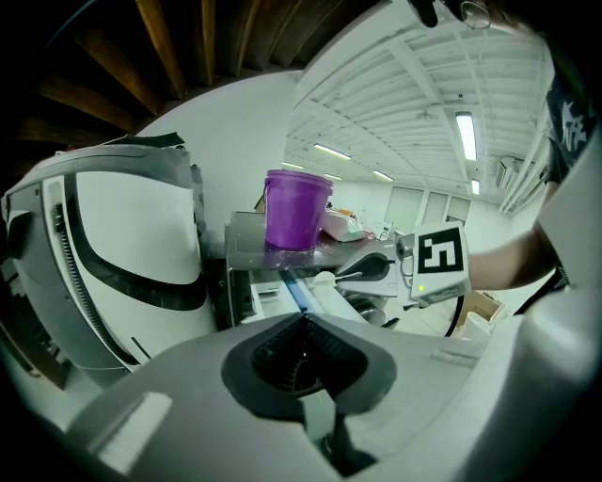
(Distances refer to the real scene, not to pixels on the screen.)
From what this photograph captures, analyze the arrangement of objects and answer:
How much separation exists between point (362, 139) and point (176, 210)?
12.649 ft

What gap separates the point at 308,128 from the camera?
2.837 meters

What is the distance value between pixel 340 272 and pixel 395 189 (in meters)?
7.058

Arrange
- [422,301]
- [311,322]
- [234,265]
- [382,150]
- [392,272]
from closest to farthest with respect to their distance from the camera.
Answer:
[311,322] → [422,301] → [392,272] → [234,265] → [382,150]

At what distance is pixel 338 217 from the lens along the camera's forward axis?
1.476 ft

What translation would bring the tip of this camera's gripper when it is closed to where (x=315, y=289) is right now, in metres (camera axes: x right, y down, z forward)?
(0.018, 0.047, 0.180)

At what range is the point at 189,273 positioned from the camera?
354 mm

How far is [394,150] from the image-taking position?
283.4 cm

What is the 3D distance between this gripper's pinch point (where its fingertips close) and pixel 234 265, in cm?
15.7

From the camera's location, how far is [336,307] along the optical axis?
0.253 m

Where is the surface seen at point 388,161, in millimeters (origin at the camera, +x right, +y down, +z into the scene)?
(2621, -2459, 3612)

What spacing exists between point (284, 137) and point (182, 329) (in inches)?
75.86

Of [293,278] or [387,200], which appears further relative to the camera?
[387,200]

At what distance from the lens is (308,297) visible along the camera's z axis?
0.260 meters

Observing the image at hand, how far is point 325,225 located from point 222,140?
1.413m

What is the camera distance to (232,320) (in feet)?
0.771

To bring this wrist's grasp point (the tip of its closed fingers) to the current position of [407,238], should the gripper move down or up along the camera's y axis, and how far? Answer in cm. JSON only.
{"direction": "up", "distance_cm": 5.8}

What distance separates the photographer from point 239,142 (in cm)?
121.3

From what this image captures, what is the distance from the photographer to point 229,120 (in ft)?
3.457

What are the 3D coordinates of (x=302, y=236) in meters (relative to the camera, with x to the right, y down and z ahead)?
(-0.001, -0.011, 0.316)

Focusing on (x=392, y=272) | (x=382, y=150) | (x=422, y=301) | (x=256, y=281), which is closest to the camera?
(x=422, y=301)

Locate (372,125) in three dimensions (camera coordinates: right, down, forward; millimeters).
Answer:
(1370, -2283, 2158)

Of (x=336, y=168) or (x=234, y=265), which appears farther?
(x=336, y=168)

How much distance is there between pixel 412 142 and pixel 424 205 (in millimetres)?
3583

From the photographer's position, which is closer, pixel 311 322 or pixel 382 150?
pixel 311 322

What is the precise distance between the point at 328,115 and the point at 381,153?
2014 mm

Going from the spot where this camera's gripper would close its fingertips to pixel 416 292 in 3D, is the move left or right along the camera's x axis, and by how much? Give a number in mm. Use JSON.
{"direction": "right", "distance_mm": 114}
